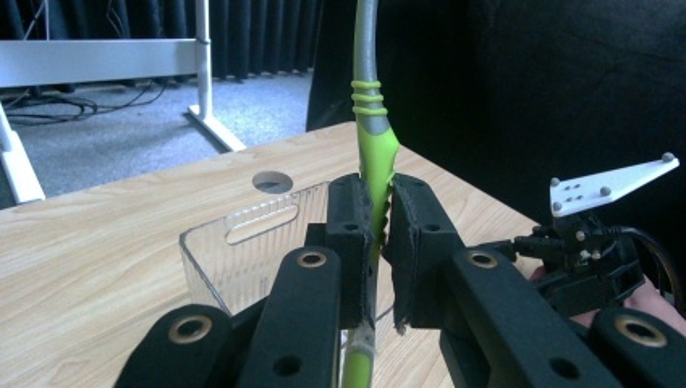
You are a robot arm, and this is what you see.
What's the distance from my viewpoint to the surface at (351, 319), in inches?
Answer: 3.3
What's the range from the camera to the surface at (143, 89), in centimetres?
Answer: 186.5
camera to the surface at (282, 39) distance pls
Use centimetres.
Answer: 237.6
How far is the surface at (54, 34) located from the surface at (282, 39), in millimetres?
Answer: 1250
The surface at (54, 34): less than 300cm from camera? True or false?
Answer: true
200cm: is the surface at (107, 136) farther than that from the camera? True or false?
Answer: false
